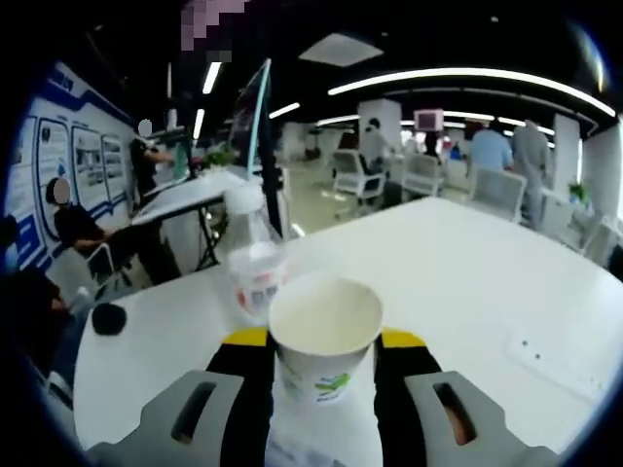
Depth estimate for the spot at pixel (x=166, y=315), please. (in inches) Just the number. 9.5
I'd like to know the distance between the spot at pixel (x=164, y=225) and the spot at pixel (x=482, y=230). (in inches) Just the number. 74.1
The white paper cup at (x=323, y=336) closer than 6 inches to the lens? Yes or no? yes
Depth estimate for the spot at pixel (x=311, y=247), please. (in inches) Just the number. 17.1
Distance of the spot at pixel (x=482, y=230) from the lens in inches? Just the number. 18.5
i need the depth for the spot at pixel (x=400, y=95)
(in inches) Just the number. 163.9
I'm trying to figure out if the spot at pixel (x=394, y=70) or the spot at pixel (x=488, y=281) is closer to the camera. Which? spot at pixel (x=488, y=281)
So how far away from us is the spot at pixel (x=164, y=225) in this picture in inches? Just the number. 50.4
